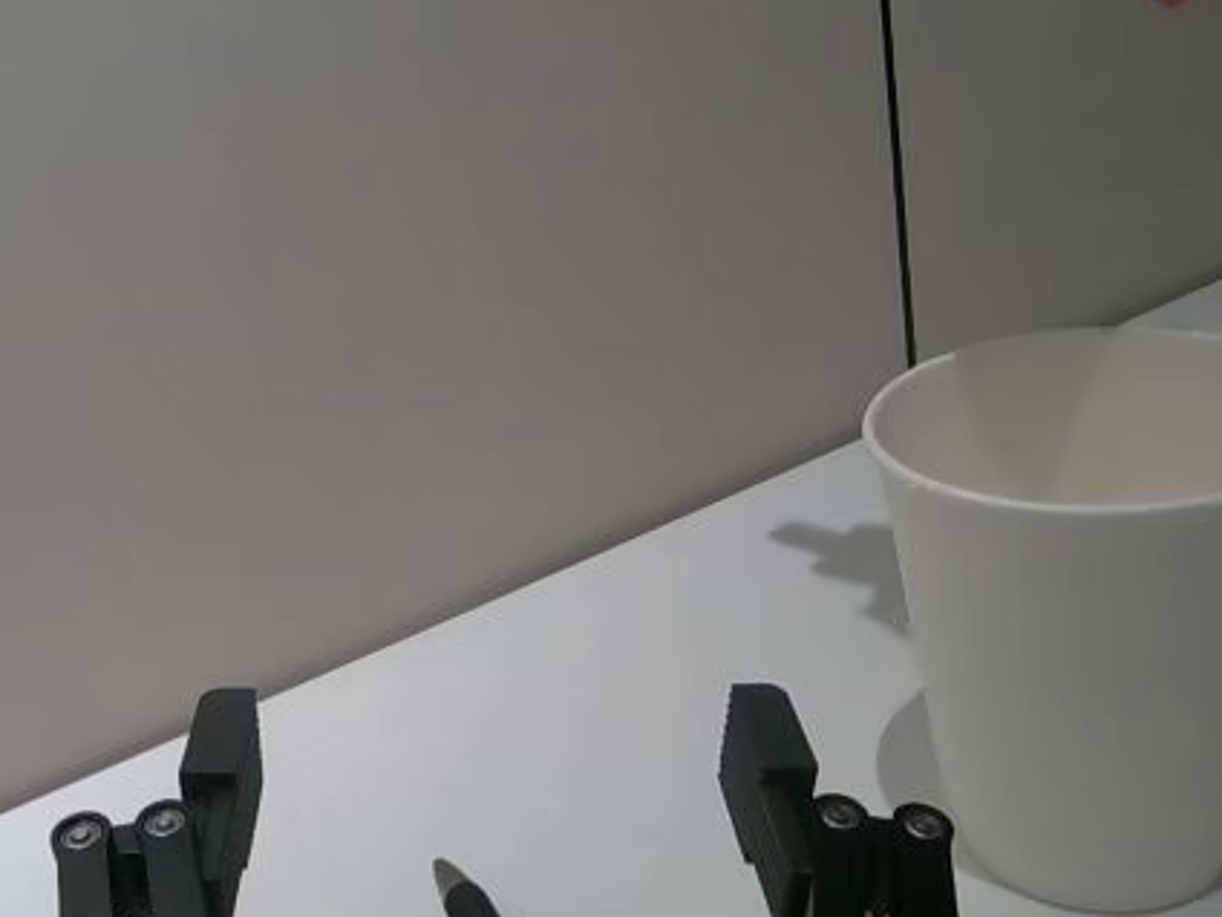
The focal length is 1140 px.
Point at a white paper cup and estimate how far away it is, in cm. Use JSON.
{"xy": [1093, 664], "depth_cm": 21.6}
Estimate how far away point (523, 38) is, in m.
0.38
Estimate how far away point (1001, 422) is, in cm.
27.2
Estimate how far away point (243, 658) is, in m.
0.42
